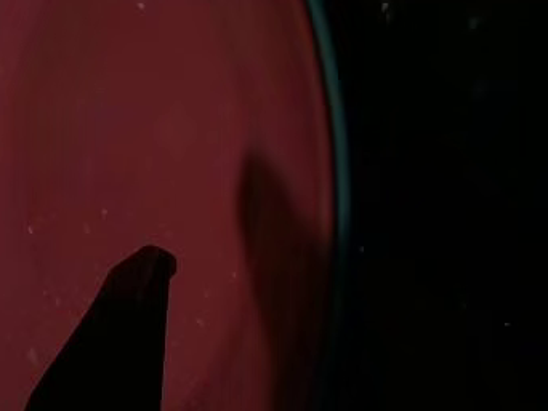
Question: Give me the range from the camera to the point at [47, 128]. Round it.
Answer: 0.20 m.

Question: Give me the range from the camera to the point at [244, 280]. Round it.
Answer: 0.15 m.

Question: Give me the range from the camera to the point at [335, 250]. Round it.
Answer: 0.11 m.

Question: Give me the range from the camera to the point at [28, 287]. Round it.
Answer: 0.21 m.

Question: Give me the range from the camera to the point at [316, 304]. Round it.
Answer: 0.12 m.

